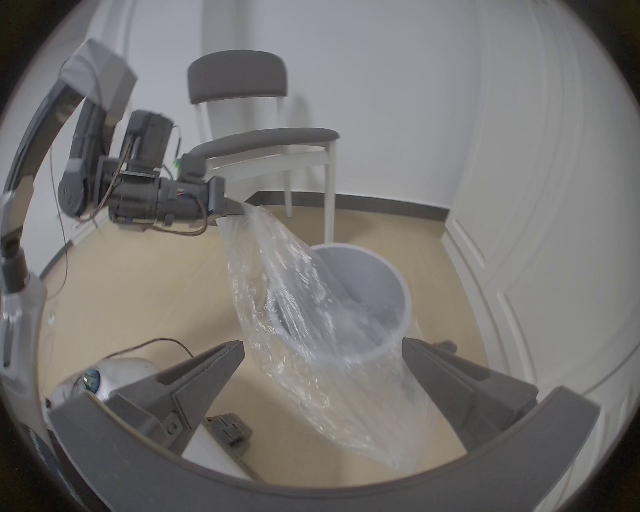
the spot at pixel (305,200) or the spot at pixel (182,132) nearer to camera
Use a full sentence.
For the spot at pixel (305,200) versus the spot at pixel (182,132), closer to the camera is the spot at pixel (182,132).
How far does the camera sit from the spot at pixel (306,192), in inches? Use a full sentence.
From the viewpoint of this photo, the spot at pixel (306,192) is 38.1 inches away.
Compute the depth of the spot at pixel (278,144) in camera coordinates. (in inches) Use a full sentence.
In camera coordinates, the spot at pixel (278,144) has a depth of 13.3 inches.
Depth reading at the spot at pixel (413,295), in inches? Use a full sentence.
From the viewpoint of this photo, the spot at pixel (413,295) is 21.0 inches away.
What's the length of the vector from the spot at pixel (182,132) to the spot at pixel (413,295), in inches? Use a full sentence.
The distance of the spot at pixel (182,132) from the spot at pixel (413,295) is about 46.6 inches.
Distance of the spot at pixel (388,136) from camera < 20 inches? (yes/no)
no
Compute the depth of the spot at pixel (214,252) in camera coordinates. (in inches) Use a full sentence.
The distance from the camera to the spot at pixel (214,252) comes out to 27.9 inches.
